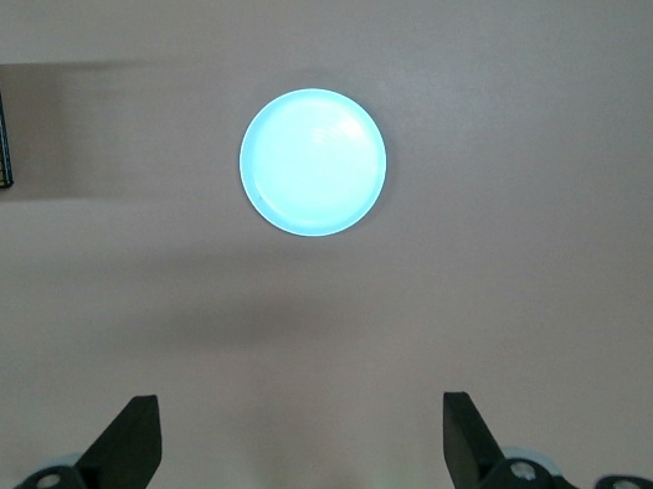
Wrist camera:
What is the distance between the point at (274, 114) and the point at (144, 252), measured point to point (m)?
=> 0.253 meters.
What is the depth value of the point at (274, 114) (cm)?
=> 60.6 centimeters.
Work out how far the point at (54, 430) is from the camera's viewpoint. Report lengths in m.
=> 0.692 meters.
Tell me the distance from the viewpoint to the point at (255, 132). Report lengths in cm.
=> 60.8 centimeters.
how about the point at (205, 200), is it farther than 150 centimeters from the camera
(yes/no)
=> No.
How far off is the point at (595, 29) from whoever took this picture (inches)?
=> 22.9 inches.
